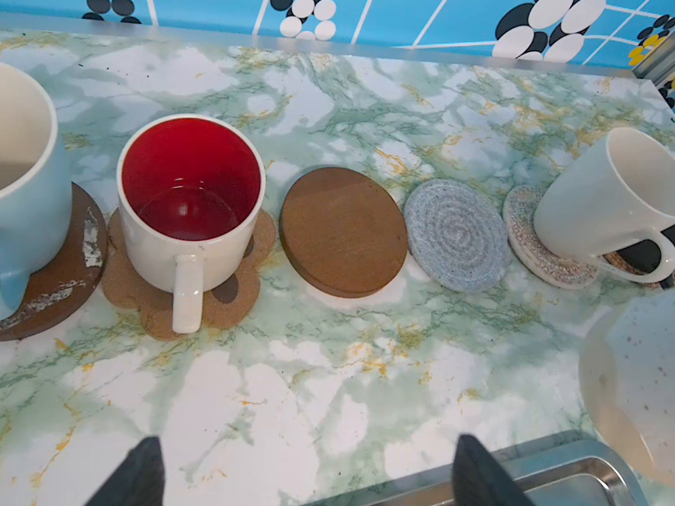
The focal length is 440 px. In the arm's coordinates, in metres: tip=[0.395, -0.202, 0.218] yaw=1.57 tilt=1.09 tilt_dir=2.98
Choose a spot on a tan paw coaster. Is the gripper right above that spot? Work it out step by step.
Tan paw coaster: pixel (127, 290)
Spot straight below the gripper: (197, 502)
Error right in the picture ≈ -0.063 m
Error up in the picture ≈ 0.116 m
Picture right, in the arm's axes = (cos(yaw), sin(yaw)) = (cos(1.57), sin(1.57)) = (0.001, 1.000)
Picture up, in the arm's axes = (-sin(yaw), cos(yaw)) = (-1.000, 0.001)
Move = error right × picture right + error up × picture up = -0.063 × (0.001, 1.000) + 0.116 × (-1.000, 0.001) = (-0.116, -0.063) m
Goal = tip + move = (0.395, -0.202) + (-0.116, -0.063) = (0.279, -0.265) m
Length of the move = √((-0.116)² + (-0.063)²) = 0.132 m
Lined up (within 0.02 m)? 0.132 ≥ 0.02, so no
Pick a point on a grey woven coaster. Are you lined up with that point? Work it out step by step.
Grey woven coaster: pixel (457, 235)
Spot straight below the gripper: (197, 502)
Error right in the picture ≈ 0.206 m
Error up in the picture ≈ 0.192 m
Picture right, in the arm's axes = (cos(yaw), sin(yaw)) = (cos(1.57), sin(1.57)) = (0.001, 1.000)
Picture up, in the arm's axes = (-sin(yaw), cos(yaw)) = (-1.000, 0.001)
Move = error right × picture right + error up × picture up = 0.206 × (0.001, 1.000) + 0.192 × (-1.000, 0.001) = (-0.192, 0.206) m
Goal = tip + move = (0.395, -0.202) + (-0.192, 0.206) = (0.203, 0.004) m
Length of the move = √((-0.192)² + 0.206²) = 0.282 m
Lined up (within 0.02 m)? 0.282 ≥ 0.02, so no
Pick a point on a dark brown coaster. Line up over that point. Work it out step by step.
Dark brown coaster: pixel (58, 296)
Spot straight below the gripper: (197, 502)
Error right in the picture ≈ -0.103 m
Error up in the picture ≈ 0.105 m
Picture right, in the arm's axes = (cos(yaw), sin(yaw)) = (cos(1.57), sin(1.57)) = (0.001, 1.000)
Picture up, in the arm's axes = (-sin(yaw), cos(yaw)) = (-1.000, 0.001)
Move = error right × picture right + error up × picture up = -0.103 × (0.001, 1.000) + 0.105 × (-1.000, 0.001) = (-0.105, -0.103) m
Goal = tip + move = (0.395, -0.202) + (-0.105, -0.103) = (0.290, -0.305) m
Length of the move = √((-0.105)² + (-0.103)²) = 0.147 m
Lined up before moving (within 0.02 m)? 0.147 ≥ 0.02, so no
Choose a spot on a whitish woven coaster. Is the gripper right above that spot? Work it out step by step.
Whitish woven coaster: pixel (529, 239)
Spot straight below the gripper: (197, 502)
Error right in the picture ≈ 0.285 m
Error up in the picture ≈ 0.201 m
Picture right, in the arm's axes = (cos(yaw), sin(yaw)) = (cos(1.57), sin(1.57)) = (0.001, 1.000)
Picture up, in the arm's axes = (-sin(yaw), cos(yaw)) = (-1.000, 0.001)
Move = error right × picture right + error up × picture up = 0.285 × (0.001, 1.000) + 0.201 × (-1.000, 0.001) = (-0.201, 0.285) m
Goal = tip + move = (0.395, -0.202) + (-0.201, 0.285) = (0.194, 0.083) m
Length of the move = √((-0.201)² + 0.285²) = 0.349 m
Lined up (within 0.02 m)? 0.349 ≥ 0.02, so no
